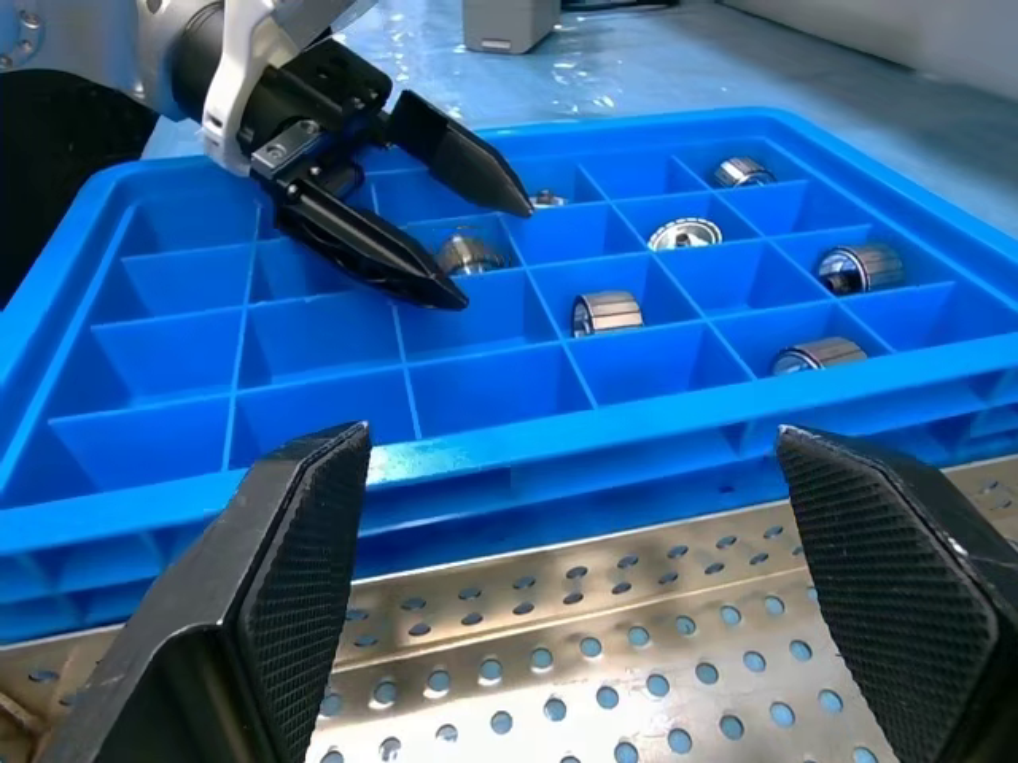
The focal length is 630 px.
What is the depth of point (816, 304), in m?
0.234
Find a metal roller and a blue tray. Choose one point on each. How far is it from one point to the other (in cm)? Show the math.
Metal roller: at (606, 310), depth ≈ 23.6 cm
Blue tray: at (178, 340), depth ≈ 23.6 cm
Difference across the image ≈ 16.2 cm
Depth difference = 23.6 − 23.6 = 0.0 cm
Total distance = √(difference across the image² + depth difference²) = √(16.2² + 0.0²) = 16.2 cm
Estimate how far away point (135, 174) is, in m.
0.287
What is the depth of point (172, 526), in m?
0.142
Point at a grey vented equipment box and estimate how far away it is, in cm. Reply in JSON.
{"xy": [497, 24], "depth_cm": 64.9}
